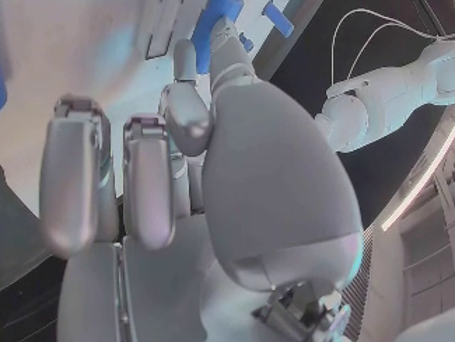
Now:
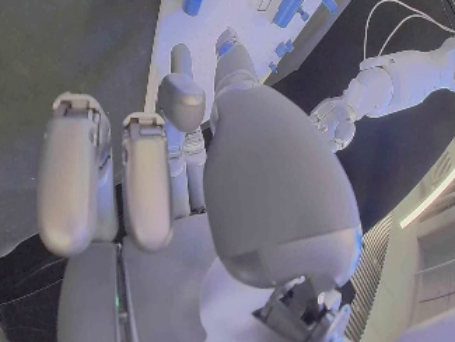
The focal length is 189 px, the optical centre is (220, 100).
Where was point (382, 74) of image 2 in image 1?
[354, 102]
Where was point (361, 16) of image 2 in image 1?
[326, 33]
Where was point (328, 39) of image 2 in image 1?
[291, 60]
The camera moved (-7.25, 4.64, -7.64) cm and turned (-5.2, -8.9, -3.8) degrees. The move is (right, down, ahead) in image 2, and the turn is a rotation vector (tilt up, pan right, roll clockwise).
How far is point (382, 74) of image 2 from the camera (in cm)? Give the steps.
Match in image 1: (354, 102)
Lens distortion: too large to triangulate
Depth ≈ 33.0 cm
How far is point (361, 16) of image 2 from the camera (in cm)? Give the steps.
Match in image 1: (326, 33)
Lens distortion: too large to triangulate
Depth ≈ 64.8 cm
